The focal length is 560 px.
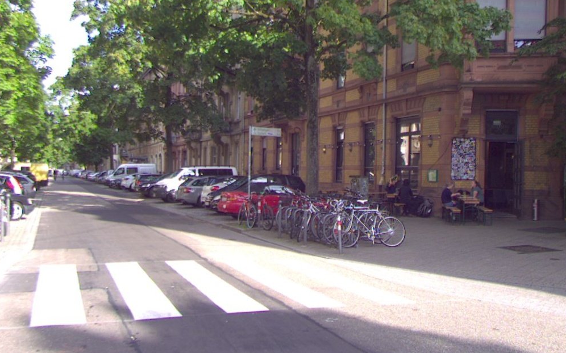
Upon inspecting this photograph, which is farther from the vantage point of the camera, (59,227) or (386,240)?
(59,227)

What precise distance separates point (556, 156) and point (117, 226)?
1431cm

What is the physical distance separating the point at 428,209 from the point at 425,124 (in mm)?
3102

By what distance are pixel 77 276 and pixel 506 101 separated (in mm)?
15587

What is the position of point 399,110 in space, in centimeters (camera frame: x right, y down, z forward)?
(460, -248, 2212)

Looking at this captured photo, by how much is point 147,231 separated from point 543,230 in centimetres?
1069

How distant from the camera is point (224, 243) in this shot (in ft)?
40.9

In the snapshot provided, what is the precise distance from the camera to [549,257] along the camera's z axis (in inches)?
417

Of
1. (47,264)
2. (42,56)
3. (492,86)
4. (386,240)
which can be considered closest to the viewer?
(47,264)

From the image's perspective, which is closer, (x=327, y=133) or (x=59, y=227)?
(x=59, y=227)

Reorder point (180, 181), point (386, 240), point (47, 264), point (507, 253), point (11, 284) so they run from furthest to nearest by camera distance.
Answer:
point (180, 181)
point (386, 240)
point (507, 253)
point (47, 264)
point (11, 284)

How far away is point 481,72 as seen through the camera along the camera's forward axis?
1818cm

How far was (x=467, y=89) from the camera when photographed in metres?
18.3

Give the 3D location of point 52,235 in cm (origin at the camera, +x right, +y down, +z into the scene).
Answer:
(-557, 137, 1377)

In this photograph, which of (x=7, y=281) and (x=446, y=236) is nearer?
(x=7, y=281)

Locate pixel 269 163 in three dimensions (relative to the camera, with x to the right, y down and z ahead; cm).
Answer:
(-85, -80, 3548)

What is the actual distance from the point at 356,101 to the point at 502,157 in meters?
10.7

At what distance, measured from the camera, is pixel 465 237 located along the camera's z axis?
13766 millimetres

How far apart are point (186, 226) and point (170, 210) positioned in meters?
8.42

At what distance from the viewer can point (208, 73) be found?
20.0 m

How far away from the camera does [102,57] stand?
3562 centimetres

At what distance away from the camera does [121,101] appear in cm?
3308

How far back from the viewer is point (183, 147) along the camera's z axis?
5769cm
